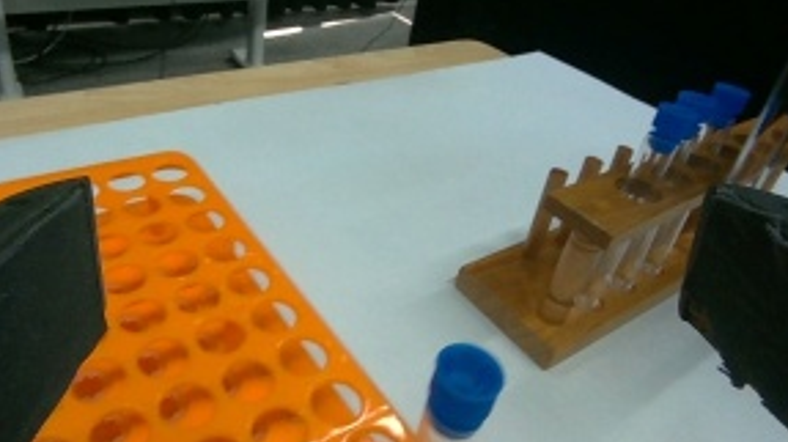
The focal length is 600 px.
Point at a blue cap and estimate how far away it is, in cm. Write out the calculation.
Pixel: (470, 377)
Endpoints: (440, 429), (480, 350)
Span in the image = √((480 − 440)² + (429 − 350)²) = 89 px
Actual span ≈ 2.1 cm
Depth = focal length × actual span ÷ span in the image = 600 × 2.1 ÷ 89 = 14.2 cm
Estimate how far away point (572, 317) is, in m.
0.30
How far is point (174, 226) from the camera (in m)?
0.27
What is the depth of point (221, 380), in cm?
20.8
